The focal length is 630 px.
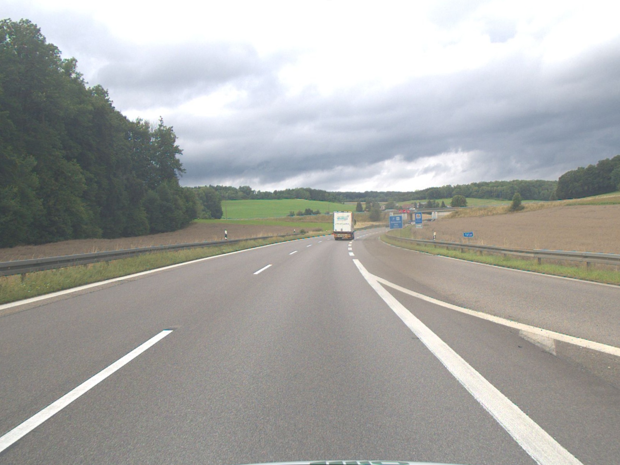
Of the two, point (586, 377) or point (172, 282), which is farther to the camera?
point (172, 282)

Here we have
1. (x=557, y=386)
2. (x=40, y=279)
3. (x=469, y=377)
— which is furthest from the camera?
(x=40, y=279)

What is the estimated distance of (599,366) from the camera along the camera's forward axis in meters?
7.07

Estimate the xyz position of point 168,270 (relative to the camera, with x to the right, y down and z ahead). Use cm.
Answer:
(-519, 133, 2318)

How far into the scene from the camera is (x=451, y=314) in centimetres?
1157

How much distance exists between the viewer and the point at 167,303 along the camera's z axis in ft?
42.6

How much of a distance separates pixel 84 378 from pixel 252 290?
932cm

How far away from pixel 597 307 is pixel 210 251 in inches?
1036

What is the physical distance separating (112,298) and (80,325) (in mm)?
3885

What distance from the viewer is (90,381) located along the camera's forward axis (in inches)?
253

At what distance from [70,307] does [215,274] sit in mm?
9077

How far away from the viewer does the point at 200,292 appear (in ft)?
50.0

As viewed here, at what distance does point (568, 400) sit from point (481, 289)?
436 inches

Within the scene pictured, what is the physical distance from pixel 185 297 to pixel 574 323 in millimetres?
8056

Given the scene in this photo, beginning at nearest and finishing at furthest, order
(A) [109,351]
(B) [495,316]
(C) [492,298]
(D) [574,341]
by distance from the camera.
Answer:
(A) [109,351], (D) [574,341], (B) [495,316], (C) [492,298]

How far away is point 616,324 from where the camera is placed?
1017cm

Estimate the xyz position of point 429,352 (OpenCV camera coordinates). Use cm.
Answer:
(149, 143, 777)

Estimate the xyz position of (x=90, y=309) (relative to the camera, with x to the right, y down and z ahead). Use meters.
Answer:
(-4.17, 1.39, 12.04)

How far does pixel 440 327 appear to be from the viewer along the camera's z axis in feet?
33.0

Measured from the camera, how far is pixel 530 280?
18924mm

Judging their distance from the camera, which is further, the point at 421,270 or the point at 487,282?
the point at 421,270

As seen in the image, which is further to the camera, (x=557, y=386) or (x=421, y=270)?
(x=421, y=270)

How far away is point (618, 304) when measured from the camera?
510 inches
